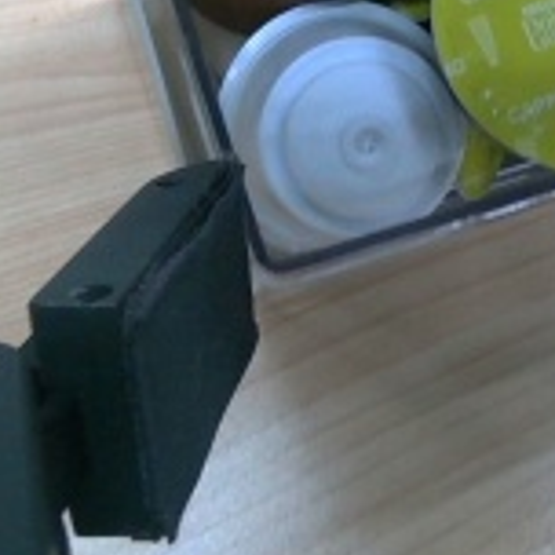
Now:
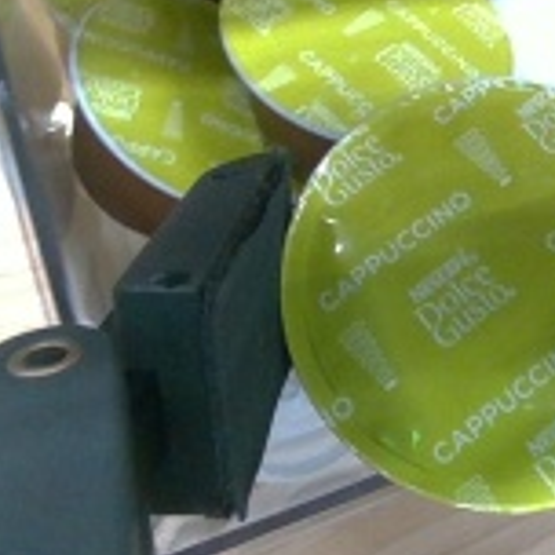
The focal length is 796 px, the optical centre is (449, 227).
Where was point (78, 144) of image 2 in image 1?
out of view
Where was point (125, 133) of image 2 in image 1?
out of view
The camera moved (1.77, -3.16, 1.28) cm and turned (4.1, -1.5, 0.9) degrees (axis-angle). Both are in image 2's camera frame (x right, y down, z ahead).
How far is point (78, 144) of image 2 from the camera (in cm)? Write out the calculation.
Match in image 1: out of view, so can't triangulate
Estimated depth ≈ 14.7 cm
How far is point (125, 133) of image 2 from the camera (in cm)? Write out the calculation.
Match in image 1: out of view, so can't triangulate
Estimated depth ≈ 13.8 cm
